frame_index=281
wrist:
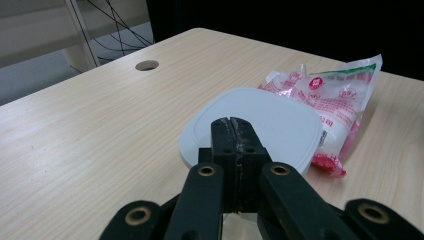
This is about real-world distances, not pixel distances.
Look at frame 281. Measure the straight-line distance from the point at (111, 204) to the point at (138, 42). Measured point to point, the point at (111, 204) and the point at (138, 42) are 74.6 inches apart.
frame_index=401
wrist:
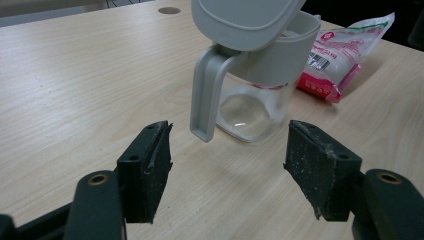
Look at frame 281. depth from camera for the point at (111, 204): From where the picture was taken, the point at (111, 204) is about 8.6 inches away.
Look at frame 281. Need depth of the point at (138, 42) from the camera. The point at (138, 42) has a depth from the camera of 73.6 inches.
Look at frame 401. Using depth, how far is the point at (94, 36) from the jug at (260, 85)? distance from the point at (94, 36) to the jug at (260, 85) is roughly 12.6 inches
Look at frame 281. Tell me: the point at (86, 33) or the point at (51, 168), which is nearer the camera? For the point at (86, 33) versus the point at (51, 168), closer to the camera is the point at (51, 168).
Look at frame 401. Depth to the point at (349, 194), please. The distance between the lens and the point at (349, 194) is 2.7 inches.
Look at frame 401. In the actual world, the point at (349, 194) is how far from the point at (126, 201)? The estimated distance from the point at (126, 201) to the point at (349, 194) is 2.9 inches.
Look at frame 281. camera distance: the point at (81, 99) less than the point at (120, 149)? Nope.
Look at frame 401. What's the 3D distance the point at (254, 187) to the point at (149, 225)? Between the point at (254, 187) and the point at (149, 225), the distance is 3.3 inches.
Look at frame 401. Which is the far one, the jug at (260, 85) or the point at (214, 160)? Between the jug at (260, 85) and the point at (214, 160), the object deeper in the scene is the point at (214, 160).
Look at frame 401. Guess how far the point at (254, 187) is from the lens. The camera is separated from the point at (254, 187) by 6.9 inches.
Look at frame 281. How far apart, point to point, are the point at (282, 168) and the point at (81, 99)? Measured in 3D, the distance from the point at (282, 168) to the point at (81, 99) is 15.1 inches.
